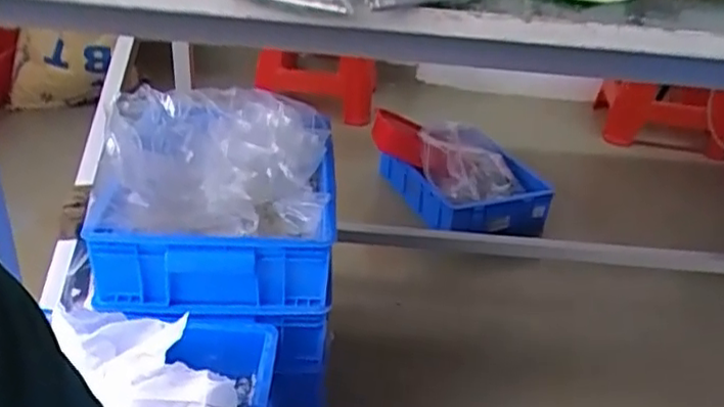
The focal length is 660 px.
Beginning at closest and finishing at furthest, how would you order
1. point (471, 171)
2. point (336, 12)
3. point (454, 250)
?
point (336, 12) → point (454, 250) → point (471, 171)

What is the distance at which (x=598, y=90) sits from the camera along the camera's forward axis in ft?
7.942

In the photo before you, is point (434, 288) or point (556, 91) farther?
point (556, 91)

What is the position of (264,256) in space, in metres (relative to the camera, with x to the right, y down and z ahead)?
(-0.116, 0.062, 0.782)

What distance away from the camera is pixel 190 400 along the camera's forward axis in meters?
0.642

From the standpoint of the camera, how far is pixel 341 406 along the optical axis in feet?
4.255

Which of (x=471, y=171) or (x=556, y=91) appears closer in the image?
(x=471, y=171)

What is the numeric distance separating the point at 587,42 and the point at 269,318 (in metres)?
0.518

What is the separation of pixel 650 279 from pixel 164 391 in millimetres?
1024

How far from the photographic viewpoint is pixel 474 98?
2192mm

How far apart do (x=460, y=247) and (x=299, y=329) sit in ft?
1.733

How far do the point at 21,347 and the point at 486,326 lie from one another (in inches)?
46.95

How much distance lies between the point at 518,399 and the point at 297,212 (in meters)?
0.665

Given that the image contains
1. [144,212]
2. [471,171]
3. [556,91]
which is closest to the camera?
[144,212]

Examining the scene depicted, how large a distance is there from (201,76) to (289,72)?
0.903 ft

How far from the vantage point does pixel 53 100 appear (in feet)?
5.654

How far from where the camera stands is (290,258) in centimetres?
79.0

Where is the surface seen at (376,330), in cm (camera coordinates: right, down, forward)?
(3.0, 25.6, 132.9)

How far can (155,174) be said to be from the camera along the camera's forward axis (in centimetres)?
87.2

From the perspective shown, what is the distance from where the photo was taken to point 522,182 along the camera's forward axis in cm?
159.3

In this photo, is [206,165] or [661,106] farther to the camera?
[661,106]

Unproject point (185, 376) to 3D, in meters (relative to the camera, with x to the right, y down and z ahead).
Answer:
(-0.176, 0.173, 0.659)

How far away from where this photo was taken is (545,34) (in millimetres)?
479
